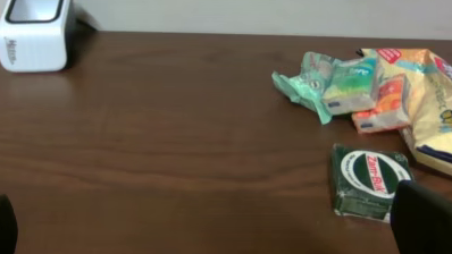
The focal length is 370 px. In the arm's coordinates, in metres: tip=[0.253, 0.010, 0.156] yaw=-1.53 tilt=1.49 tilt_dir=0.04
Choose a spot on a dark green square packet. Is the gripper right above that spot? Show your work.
Dark green square packet: at (369, 170)
Where the gripper would land: below the image
Error right in the image ≈ 0.149 m
Error up in the image ≈ 0.175 m
Image right, in the arm's axes = (cos(yaw), sin(yaw)) = (cos(-1.53), sin(-1.53)) = (0.041, -0.999)
Image up, in the arm's axes = (-sin(yaw), cos(yaw)) = (0.999, 0.041)
Move = error right * image right + error up * image up = 0.149 * (0.041, -0.999) + 0.175 * (0.999, 0.041) = (0.181, -0.142) m
Goal = tip + move = (0.253, 0.010) + (0.181, -0.142) = (0.434, -0.132) m
Distance to move = sqrt(0.181^2 + (-0.142)^2) = 0.230 m
Lined up (within 0.02 m)? 0.230 >= 0.02, so no
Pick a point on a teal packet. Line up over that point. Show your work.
Teal packet: at (303, 87)
Where the gripper would land: below the image
Error right in the image ≈ 0.123 m
Error up in the image ≈ 0.305 m
Image right, in the arm's axes = (cos(yaw), sin(yaw)) = (cos(-1.53), sin(-1.53)) = (0.041, -0.999)
Image up, in the arm's axes = (-sin(yaw), cos(yaw)) = (0.999, 0.041)
Move = error right * image right + error up * image up = 0.123 * (0.041, -0.999) + 0.305 * (0.999, 0.041) = (0.310, -0.110) m
Goal = tip + move = (0.253, 0.010) + (0.310, -0.110) = (0.563, -0.100) m
Distance to move = sqrt(0.310^2 + (-0.110)^2) = 0.329 m
Lined up before the move (within 0.02 m)? 0.329 >= 0.02, so no
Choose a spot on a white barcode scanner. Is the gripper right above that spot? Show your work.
White barcode scanner: at (35, 27)
Where the gripper would land: below the image
Error right in the image ≈ -0.207 m
Error up in the image ≈ 0.380 m
Image right, in the arm's axes = (cos(yaw), sin(yaw)) = (cos(-1.53), sin(-1.53)) = (0.041, -0.999)
Image up, in the arm's axes = (-sin(yaw), cos(yaw)) = (0.999, 0.041)
Move = error right * image right + error up * image up = -0.207 * (0.041, -0.999) + 0.380 * (0.999, 0.041) = (0.371, 0.222) m
Goal = tip + move = (0.253, 0.010) + (0.371, 0.222) = (0.624, 0.232) m
Distance to move = sqrt(0.371^2 + 0.222^2) = 0.432 m
Lined up (within 0.02 m)? 0.432 >= 0.02, so no
